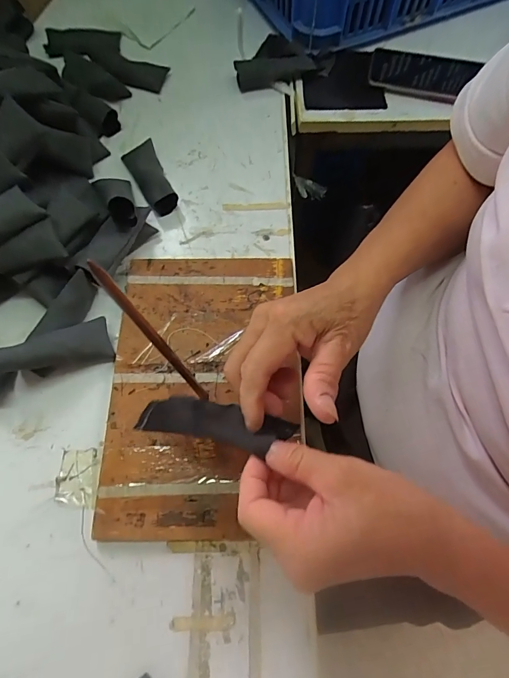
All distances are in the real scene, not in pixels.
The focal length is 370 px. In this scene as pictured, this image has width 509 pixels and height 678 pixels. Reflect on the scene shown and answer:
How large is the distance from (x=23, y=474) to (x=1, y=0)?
25.72 inches

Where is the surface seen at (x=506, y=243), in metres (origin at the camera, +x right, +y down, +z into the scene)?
(0.150, -0.057, 0.222)

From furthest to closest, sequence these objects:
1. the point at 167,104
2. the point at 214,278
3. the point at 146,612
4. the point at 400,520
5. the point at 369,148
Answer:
the point at 369,148 > the point at 167,104 > the point at 214,278 > the point at 146,612 > the point at 400,520

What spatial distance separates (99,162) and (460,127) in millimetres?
393

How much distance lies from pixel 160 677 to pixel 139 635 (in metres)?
0.03

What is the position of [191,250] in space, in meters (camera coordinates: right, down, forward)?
(-0.071, -0.100, 0.423)

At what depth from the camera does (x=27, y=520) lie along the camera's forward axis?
1.065 feet

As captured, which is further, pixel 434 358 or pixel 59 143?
pixel 59 143

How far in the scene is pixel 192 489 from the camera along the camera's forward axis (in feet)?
1.06

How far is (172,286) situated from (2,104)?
0.23m

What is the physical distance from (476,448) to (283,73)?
510 millimetres

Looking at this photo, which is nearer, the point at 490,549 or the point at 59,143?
the point at 490,549

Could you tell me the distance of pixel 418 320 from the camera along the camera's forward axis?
330 mm

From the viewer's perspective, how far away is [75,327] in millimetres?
362

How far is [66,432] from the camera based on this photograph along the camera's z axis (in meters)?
0.35

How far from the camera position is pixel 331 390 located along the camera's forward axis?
211mm

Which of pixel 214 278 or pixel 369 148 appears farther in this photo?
pixel 369 148

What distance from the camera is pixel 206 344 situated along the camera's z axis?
1.217 feet

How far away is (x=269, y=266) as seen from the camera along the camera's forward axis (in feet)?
1.32

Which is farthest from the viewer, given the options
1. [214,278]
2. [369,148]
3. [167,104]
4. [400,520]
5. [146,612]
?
[369,148]

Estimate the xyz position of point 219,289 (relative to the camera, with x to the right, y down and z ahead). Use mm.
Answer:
(-37, -52, 393)

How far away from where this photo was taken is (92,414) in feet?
1.17

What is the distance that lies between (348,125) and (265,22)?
243mm
